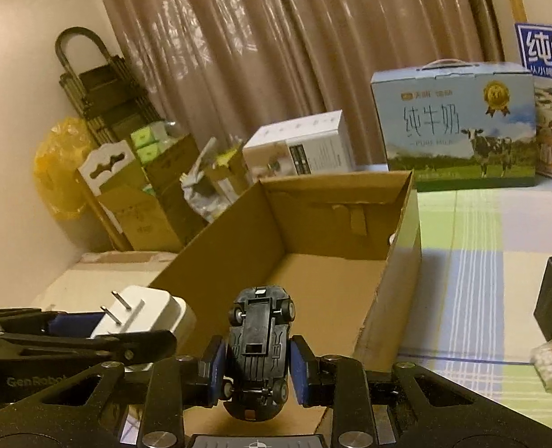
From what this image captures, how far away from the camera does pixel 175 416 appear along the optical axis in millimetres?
60

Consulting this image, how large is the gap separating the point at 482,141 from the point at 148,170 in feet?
3.396

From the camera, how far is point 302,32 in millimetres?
1270

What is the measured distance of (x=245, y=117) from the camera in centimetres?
168.4

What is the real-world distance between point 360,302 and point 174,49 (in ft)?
5.588

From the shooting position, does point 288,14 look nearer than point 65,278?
Yes

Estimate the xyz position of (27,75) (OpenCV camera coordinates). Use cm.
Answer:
(-122.9, -80.8, 122.1)

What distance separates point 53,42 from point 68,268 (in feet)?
4.160

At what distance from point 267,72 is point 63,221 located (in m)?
1.243

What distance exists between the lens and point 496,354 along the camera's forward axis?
0.255 meters

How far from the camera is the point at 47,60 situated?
1.317 meters

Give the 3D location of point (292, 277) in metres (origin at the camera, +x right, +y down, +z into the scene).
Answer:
(0.024, 0.073, 0.456)

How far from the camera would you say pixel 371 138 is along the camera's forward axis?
4.898ft

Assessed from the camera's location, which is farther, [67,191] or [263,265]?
[67,191]

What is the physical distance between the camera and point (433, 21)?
104.7cm

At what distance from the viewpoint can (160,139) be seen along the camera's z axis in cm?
139.7

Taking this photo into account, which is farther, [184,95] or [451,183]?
[184,95]

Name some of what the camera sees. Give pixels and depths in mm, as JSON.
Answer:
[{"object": "adapter", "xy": [144, 316], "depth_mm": 187}, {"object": "small black toy car", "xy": [260, 348], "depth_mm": 118}]
